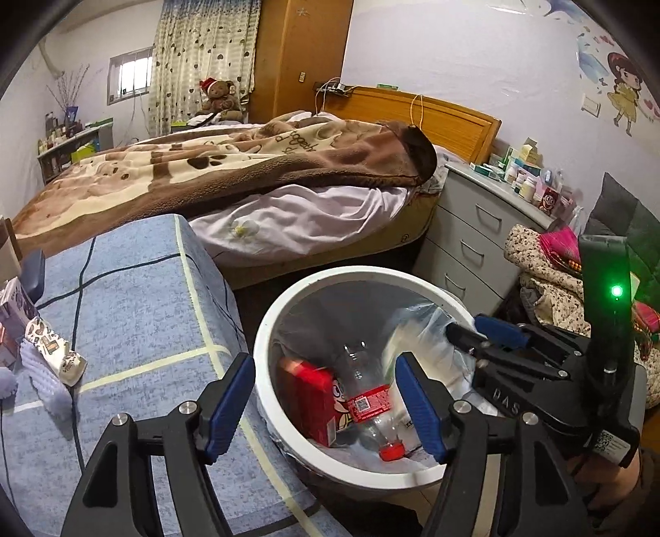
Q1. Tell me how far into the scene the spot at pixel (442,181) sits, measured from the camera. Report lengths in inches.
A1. 29in

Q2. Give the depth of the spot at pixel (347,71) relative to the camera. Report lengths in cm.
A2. 146cm

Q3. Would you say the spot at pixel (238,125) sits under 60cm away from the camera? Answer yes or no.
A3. no

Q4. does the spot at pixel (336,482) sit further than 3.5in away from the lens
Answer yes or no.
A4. yes

